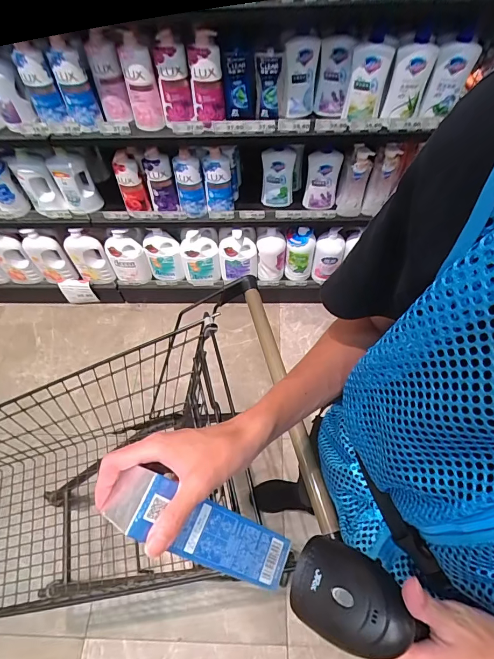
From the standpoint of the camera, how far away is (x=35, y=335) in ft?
5.486

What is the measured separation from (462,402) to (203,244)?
1.377 meters

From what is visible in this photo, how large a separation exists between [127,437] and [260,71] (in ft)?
3.508

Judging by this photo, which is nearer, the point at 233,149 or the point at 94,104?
the point at 94,104

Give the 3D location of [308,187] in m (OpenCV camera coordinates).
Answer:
(0.221, -0.509, 1.333)

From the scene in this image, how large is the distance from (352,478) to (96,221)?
1295mm

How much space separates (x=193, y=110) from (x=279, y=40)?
282 mm

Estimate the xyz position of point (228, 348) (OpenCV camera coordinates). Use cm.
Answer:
(-7.9, 8.3, 162.4)

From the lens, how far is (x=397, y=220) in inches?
9.55

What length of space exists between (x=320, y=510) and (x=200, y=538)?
0.783 ft

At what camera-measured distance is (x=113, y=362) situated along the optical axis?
29.29 inches

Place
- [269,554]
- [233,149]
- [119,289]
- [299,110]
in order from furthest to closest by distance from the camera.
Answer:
[119,289] → [233,149] → [299,110] → [269,554]

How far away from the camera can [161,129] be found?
108.8 cm

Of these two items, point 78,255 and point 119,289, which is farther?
point 119,289

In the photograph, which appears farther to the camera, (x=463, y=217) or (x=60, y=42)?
(x=60, y=42)

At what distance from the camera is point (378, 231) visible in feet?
0.870

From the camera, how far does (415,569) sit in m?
0.380

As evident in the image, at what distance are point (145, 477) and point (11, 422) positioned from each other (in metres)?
0.665

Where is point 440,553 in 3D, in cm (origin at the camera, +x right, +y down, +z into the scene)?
(16.7, 19.3, 32.1)

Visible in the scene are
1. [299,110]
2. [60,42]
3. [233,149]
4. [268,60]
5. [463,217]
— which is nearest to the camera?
[463,217]

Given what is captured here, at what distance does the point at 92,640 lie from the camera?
1123 mm

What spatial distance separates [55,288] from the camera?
166.4 centimetres

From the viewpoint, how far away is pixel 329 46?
101.4cm
